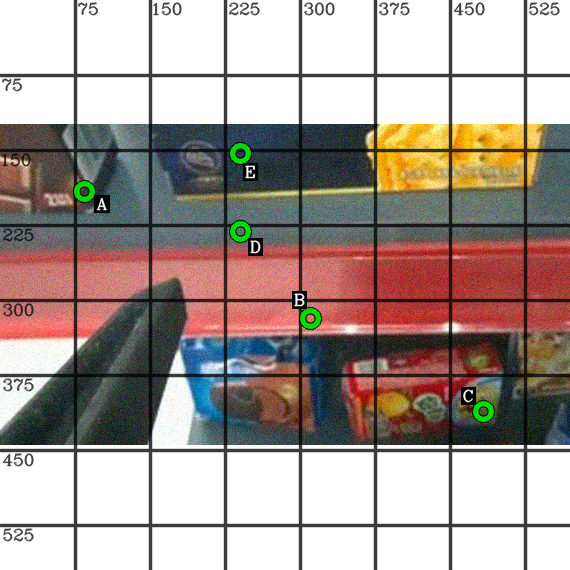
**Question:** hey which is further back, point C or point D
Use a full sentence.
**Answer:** Checking point C against point D, the farther from the camera turns out to be point C.

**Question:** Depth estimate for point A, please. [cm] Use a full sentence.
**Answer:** In camera coordinates, point A has a depth of 27.6 centimetres.

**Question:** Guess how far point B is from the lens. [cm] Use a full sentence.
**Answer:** The image puts point B at a depth of 26.6 centimetres.

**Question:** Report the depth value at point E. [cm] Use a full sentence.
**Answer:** Point E has a depth from the camera of 25.8 centimetres.

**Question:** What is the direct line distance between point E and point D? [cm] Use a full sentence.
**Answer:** Point D lies at a distance from point E of about 3.0 centimetres.

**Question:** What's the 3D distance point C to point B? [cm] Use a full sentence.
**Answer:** The distance of point C from point B is about 37.9 centimetres.

